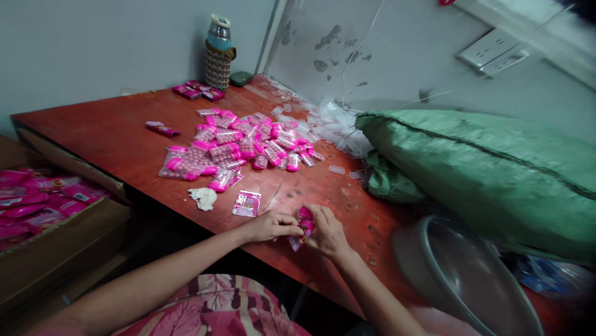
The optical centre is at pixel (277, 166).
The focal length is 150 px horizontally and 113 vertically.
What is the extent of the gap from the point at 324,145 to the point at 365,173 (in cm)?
22.5

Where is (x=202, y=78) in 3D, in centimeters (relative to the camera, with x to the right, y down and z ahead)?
(-27.6, -43.2, 53.5)

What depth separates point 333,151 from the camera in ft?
1.998

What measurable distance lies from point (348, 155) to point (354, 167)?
82 millimetres

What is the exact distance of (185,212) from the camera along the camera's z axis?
28.9 centimetres

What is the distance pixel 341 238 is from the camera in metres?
0.266

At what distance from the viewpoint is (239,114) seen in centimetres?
53.0

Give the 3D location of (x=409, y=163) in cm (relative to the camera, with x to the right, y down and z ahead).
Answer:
(40.8, -1.3, 44.5)

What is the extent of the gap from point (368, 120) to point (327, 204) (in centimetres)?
43.6

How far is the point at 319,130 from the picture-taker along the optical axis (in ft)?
2.055

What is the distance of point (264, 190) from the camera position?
37.3 centimetres

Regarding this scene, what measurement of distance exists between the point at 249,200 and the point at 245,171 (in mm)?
103

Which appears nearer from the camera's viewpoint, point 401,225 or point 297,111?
point 401,225

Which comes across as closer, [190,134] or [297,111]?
[190,134]

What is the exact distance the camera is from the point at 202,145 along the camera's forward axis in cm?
35.1

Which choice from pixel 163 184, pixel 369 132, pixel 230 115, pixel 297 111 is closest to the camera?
pixel 163 184

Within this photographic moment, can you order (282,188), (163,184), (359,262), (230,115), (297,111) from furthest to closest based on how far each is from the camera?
(297,111), (230,115), (282,188), (163,184), (359,262)

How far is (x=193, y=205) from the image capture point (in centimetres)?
29.9

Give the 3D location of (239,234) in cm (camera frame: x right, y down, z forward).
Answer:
(-6.6, 15.7, 25.4)

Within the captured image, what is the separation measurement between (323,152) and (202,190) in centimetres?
45.8

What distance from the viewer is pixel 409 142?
1.477ft

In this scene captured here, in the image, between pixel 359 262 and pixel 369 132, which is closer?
pixel 359 262

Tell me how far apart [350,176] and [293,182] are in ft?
0.816
